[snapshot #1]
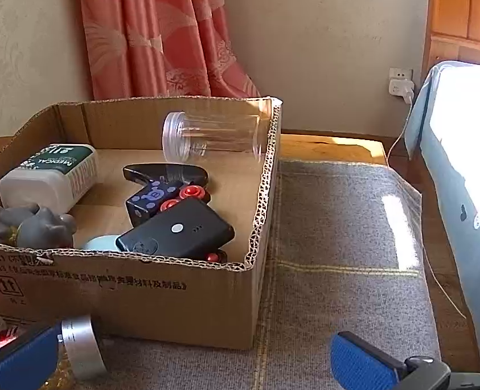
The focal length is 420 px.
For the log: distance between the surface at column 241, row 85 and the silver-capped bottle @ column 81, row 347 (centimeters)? 115.6
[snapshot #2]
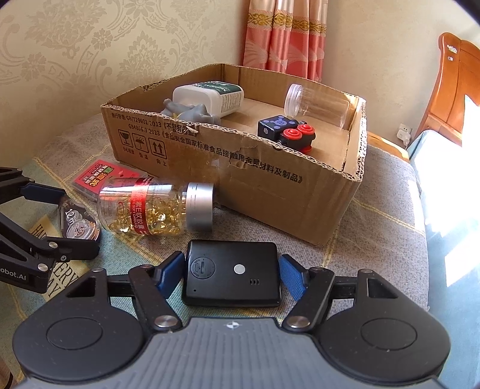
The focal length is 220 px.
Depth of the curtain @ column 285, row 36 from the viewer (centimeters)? 62.7
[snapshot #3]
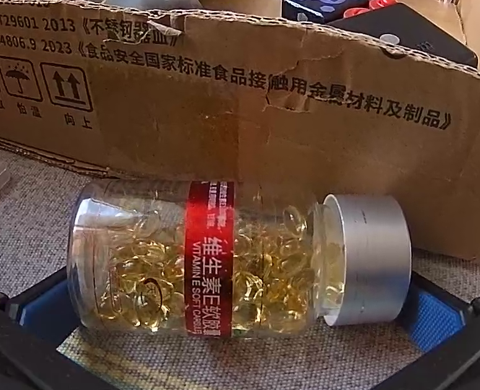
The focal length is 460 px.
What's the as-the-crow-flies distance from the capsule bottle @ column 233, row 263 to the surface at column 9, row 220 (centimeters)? 11.0
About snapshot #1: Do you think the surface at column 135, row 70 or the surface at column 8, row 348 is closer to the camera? surface at column 8, row 348
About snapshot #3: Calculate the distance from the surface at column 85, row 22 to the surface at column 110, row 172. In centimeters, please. 6.7
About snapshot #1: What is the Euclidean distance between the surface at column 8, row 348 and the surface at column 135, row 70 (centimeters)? 89.6
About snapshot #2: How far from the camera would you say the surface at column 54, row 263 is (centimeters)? 11.2
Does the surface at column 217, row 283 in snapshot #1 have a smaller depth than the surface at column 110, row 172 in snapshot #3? no
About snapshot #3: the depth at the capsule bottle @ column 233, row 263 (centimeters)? 11.1
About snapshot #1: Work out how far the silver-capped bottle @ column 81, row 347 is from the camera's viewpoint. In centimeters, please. 22.0
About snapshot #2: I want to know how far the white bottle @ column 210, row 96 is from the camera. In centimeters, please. 23.8
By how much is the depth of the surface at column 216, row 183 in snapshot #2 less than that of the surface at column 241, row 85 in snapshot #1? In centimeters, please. 110.8
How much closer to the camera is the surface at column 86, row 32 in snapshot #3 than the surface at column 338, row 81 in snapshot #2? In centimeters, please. 91.4
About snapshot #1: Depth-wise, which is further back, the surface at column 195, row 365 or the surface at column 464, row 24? surface at column 464, row 24
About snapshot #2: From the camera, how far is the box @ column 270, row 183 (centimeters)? 15.3
